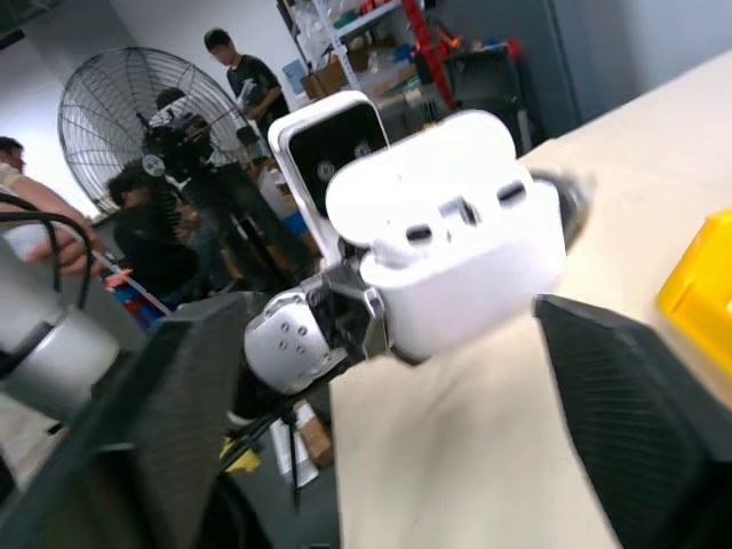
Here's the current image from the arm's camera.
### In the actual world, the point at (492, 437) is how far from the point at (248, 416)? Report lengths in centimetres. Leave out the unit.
15.7

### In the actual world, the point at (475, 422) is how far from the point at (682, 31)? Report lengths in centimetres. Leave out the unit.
98.0

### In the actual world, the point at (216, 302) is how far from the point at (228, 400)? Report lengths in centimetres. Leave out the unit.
2.0

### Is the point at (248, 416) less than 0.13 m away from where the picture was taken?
no

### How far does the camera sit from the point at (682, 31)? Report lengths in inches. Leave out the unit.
34.5

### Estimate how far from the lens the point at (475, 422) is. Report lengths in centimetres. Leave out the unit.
31.0

